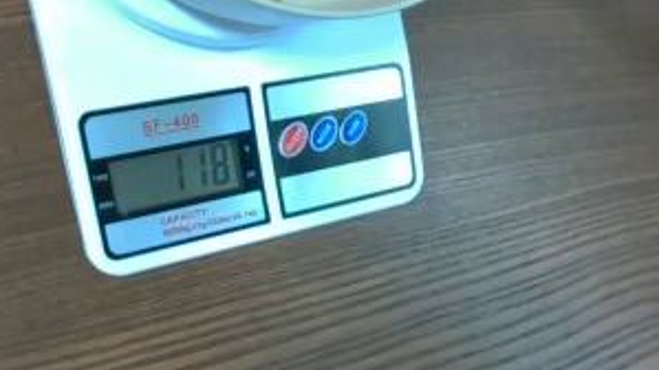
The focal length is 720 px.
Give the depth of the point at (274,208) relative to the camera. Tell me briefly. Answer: Along the camera's viewing axis, the point at (274,208) is 29.3 cm out.
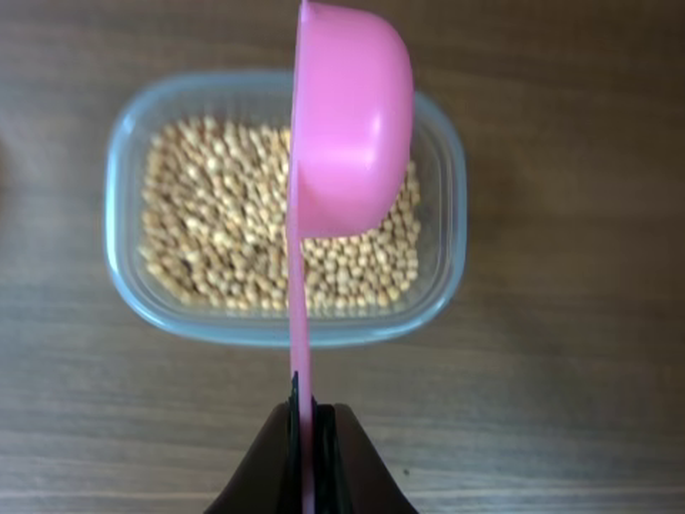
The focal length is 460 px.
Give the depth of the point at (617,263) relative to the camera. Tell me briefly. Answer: Along the camera's viewing axis, the point at (617,263) is 30.7 cm out.
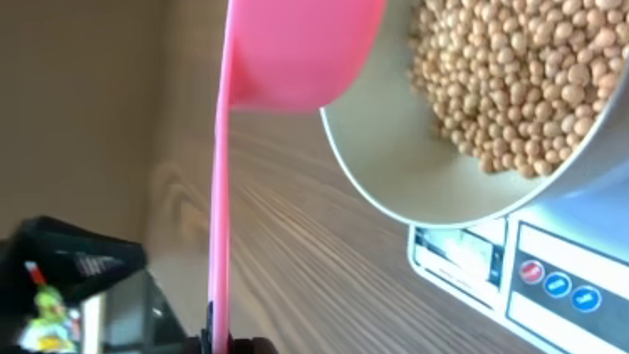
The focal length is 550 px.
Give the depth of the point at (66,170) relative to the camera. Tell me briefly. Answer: Along the camera's viewing axis, the point at (66,170) is 93.3 cm out.
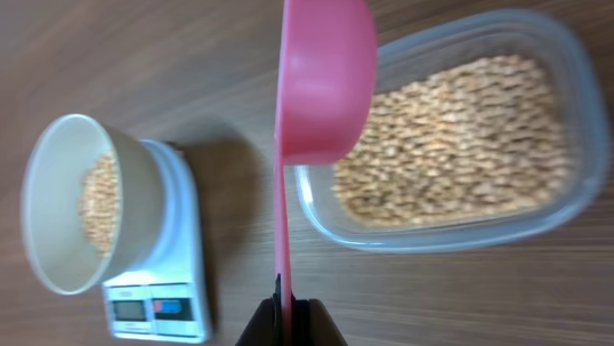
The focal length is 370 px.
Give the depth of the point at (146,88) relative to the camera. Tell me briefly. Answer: Along the camera's viewing axis, the point at (146,88) is 44.6 cm out.
